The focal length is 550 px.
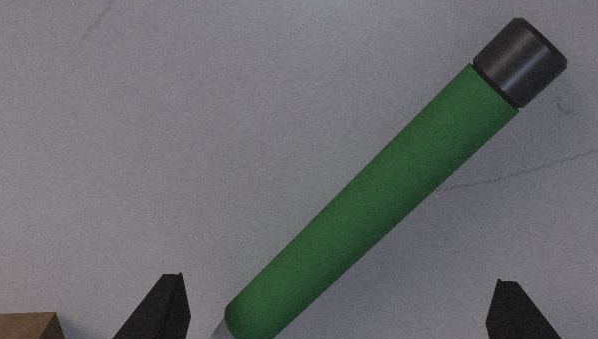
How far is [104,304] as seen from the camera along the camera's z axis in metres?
0.141

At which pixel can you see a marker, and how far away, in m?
[385,191], 0.107 m

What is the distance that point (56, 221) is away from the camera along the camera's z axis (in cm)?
13.0

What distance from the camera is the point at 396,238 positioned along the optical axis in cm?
12.7

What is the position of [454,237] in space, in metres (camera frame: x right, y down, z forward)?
(0.036, 0.016, 0.126)

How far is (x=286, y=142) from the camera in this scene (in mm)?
117

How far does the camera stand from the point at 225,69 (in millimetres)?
110

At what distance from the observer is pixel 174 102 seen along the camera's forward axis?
0.374 ft

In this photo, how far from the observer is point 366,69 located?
10.9cm

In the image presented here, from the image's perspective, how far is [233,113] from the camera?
11.5 cm

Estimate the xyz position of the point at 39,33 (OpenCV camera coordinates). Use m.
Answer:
(-0.050, -0.026, 0.109)
